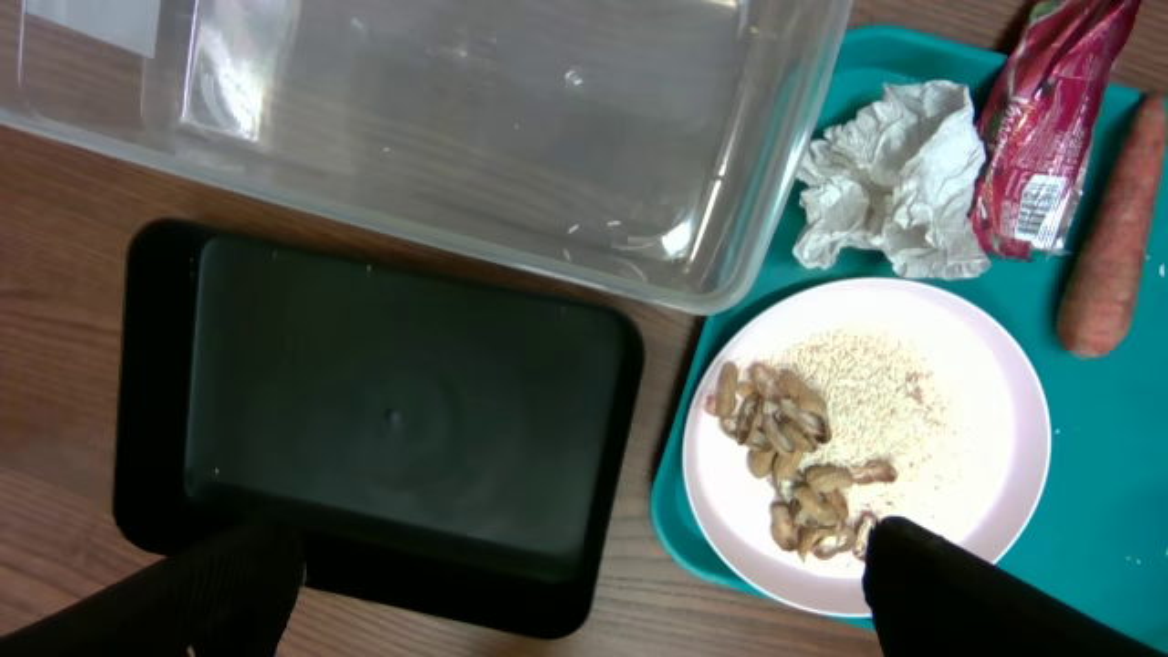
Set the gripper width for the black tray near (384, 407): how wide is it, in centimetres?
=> 18.4cm
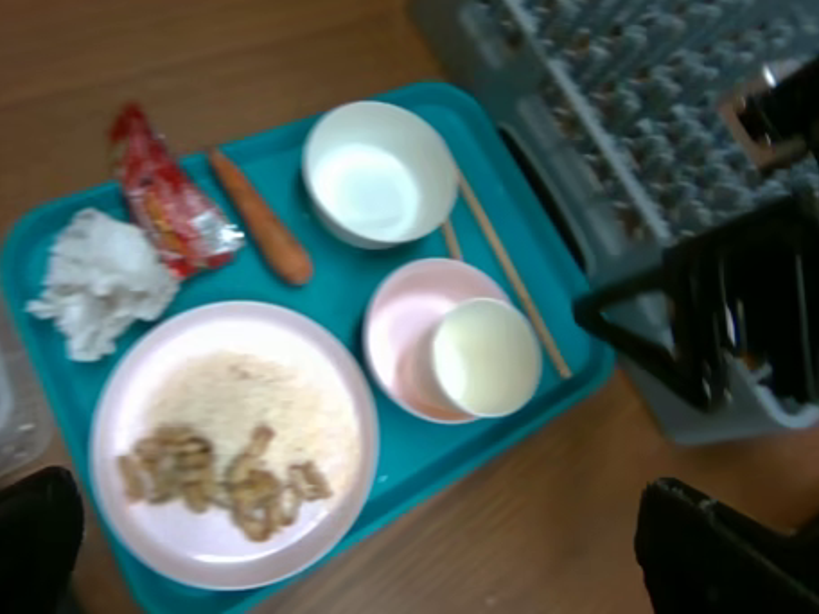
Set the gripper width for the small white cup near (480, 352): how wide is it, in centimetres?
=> 8.1cm
